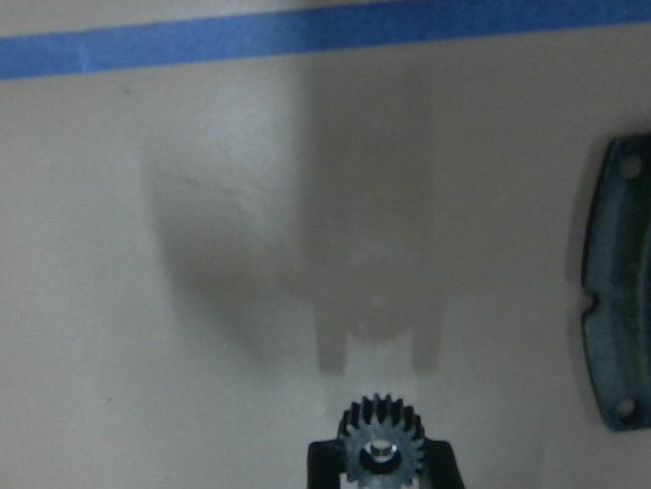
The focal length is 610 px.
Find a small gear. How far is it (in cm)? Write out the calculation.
Location: (382, 432)
Edge pixels: (345, 451), (422, 434)
Apparent span = sqrt((422 - 345)^2 + (451 - 434)^2) = 79 px
Actual span ≈ 1.9 cm
Depth = focal length * actual span / apparent span = 610 * 1.9 / 79 = 14.7 cm
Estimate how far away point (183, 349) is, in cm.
17.9
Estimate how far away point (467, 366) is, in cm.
18.1
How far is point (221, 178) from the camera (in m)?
0.161
